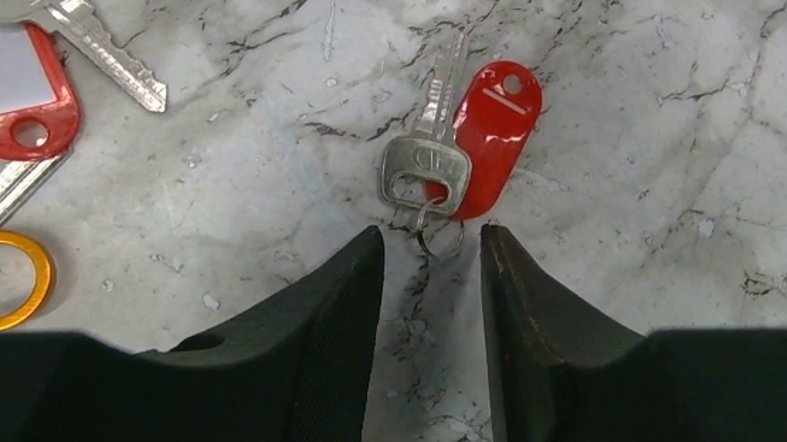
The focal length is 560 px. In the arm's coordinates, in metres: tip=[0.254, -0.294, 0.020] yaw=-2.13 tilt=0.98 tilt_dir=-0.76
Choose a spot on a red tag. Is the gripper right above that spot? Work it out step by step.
Red tag: at (29, 92)
Going straight down, the gripper lands at: (425, 236)
Gap right in the picture ≈ -0.096 m
Gap up in the picture ≈ 0.034 m
Picture right, in the arm's axes = (cos(yaw), sin(yaw)) = (cos(-2.13), sin(-2.13)) = (-0.531, -0.848)
Picture up, in the arm's axes = (-sin(yaw), cos(yaw)) = (0.848, -0.531)
Move = gap right × picture right + gap up × picture up = -0.096 × (-0.531, -0.848) + 0.034 × (0.848, -0.531) = (0.080, 0.063) m
Target = tip + move = (0.254, -0.294) + (0.080, 0.063) = (0.334, -0.231) m
Distance to move = √(0.080² + 0.063²) = 0.102 m
Lined up (within 0.02 m)? 0.102 ≥ 0.02, so no
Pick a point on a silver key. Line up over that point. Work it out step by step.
Silver key: at (71, 14)
Going straight down, the gripper lands at: (425, 236)
Gap right in the picture ≈ -0.088 m
Gap up in the picture ≈ 0.054 m
Picture right, in the arm's axes = (cos(yaw), sin(yaw)) = (cos(-2.13), sin(-2.13)) = (-0.531, -0.848)
Picture up, in the arm's axes = (-sin(yaw), cos(yaw)) = (0.848, -0.531)
Move = gap right × picture right + gap up × picture up = -0.088 × (-0.531, -0.848) + 0.054 × (0.848, -0.531) = (0.093, 0.046) m
Target = tip + move = (0.254, -0.294) + (0.093, 0.046) = (0.347, -0.248) m
Distance to move = √(0.093² + 0.046²) = 0.104 m
Lined up already (within 0.02 m)? 0.104 ≥ 0.02, so no
